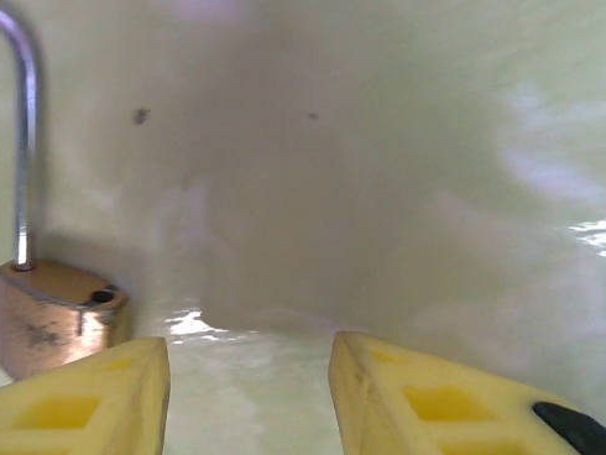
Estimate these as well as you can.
(1) How far from the tips of my gripper is the brass padlock?
A. 6 centimetres B. 4 centimetres
Solution: B
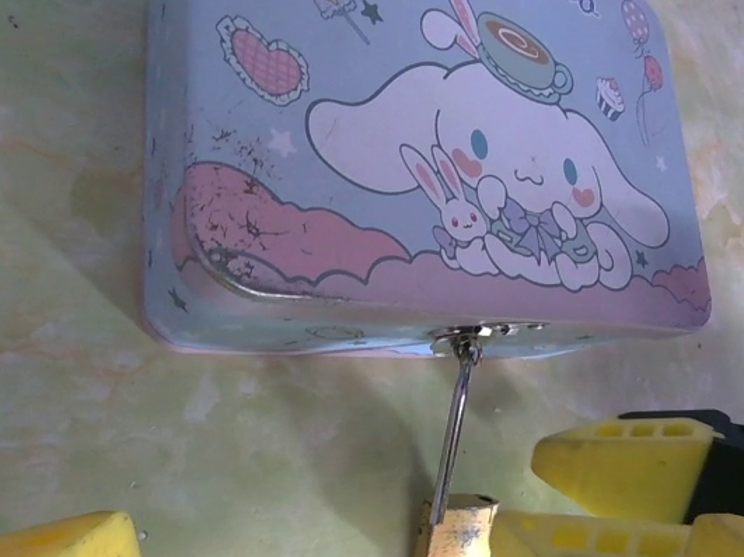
(2) How far from the tips of my gripper is the padlock @ (451, 552)?
A. 10 centimetres B. 7 centimetres C. 16 centimetres
Solution: A
